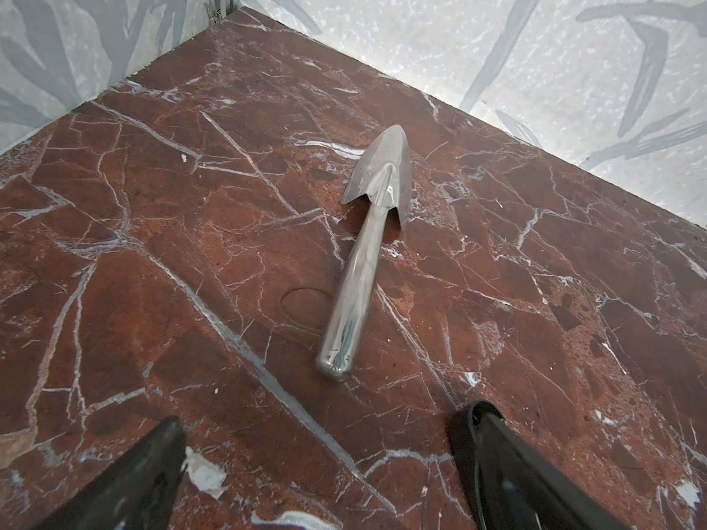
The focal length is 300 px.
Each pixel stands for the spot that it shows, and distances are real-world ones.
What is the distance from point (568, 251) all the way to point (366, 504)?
318mm

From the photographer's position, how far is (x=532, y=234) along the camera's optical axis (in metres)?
0.339

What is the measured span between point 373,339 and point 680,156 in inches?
21.17

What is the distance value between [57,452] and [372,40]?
0.524 meters

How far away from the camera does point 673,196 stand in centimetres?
48.5

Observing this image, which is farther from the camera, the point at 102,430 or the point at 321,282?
the point at 321,282

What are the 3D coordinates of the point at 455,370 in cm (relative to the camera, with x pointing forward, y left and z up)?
(22.4, -7.3, -7.2)

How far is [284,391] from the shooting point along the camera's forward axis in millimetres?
179

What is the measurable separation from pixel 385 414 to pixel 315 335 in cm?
6.5

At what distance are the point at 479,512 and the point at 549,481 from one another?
0.139 metres

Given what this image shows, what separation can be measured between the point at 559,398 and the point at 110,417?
11.77 inches

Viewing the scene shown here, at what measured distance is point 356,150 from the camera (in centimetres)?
31.9

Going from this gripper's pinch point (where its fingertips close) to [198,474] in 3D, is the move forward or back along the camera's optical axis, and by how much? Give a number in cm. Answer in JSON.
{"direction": "forward", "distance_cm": 5.2}

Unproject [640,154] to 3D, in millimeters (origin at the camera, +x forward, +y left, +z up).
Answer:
(464, -411, 150)

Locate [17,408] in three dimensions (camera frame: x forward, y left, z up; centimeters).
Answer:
(13.4, 16.6, -6.6)

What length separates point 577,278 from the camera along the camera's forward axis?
323 millimetres

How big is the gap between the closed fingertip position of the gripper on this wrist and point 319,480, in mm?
92

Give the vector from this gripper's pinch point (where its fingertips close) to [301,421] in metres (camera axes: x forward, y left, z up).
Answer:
(0.080, 0.023, -0.036)

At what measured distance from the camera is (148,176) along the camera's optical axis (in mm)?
221

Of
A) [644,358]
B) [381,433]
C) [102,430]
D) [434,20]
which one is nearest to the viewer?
[102,430]

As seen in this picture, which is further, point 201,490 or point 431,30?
point 431,30

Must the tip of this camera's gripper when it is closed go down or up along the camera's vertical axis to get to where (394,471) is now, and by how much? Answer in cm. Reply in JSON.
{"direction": "down", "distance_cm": 6.3}

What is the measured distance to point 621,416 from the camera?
9.93 inches

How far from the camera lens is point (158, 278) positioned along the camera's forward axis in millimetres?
187

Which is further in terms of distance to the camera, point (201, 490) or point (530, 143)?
point (530, 143)

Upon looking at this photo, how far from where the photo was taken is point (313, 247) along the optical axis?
23.8cm

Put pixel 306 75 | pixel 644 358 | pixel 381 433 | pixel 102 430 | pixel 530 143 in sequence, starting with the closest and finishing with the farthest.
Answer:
pixel 102 430 < pixel 381 433 < pixel 644 358 < pixel 306 75 < pixel 530 143
